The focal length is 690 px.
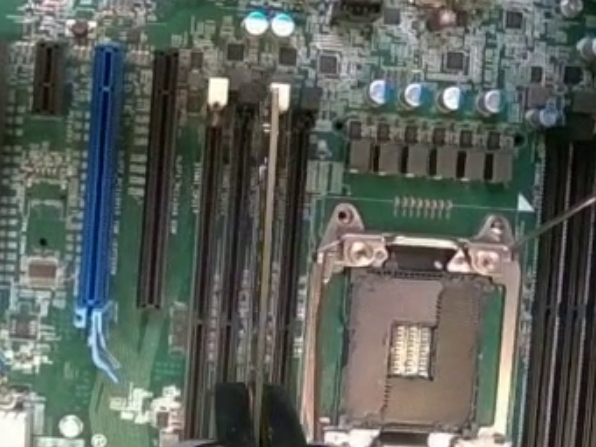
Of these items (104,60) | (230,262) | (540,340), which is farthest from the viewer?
(540,340)

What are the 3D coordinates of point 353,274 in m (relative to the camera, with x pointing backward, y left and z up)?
(-0.254, -0.019, -0.018)

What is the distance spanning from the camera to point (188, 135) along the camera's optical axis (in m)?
0.243

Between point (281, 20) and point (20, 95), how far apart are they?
9.6 centimetres

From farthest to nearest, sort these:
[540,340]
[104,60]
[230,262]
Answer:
[540,340] → [230,262] → [104,60]

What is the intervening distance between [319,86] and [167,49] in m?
0.056

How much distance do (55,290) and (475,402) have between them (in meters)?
0.158

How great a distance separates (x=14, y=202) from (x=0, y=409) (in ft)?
0.242

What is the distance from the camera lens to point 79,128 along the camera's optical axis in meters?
0.237

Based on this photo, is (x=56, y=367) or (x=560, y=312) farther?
(x=560, y=312)

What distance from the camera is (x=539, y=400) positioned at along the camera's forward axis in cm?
26.9

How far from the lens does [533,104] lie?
0.864 ft

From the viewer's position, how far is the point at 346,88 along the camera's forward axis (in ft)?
0.826

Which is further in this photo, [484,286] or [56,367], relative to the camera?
[484,286]

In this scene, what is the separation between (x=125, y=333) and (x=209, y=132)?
78mm

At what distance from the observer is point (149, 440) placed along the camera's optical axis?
0.248 meters

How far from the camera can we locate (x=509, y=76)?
0.261 metres

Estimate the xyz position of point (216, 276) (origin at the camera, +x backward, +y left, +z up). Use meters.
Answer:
(-0.247, 0.030, -0.019)

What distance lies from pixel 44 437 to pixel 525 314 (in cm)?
18.1

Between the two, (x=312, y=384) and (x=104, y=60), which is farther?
(x=312, y=384)

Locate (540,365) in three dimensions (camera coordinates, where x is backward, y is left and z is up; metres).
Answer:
(-0.268, -0.087, -0.051)

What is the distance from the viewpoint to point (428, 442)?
0.862ft

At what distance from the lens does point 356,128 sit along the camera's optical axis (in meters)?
0.252
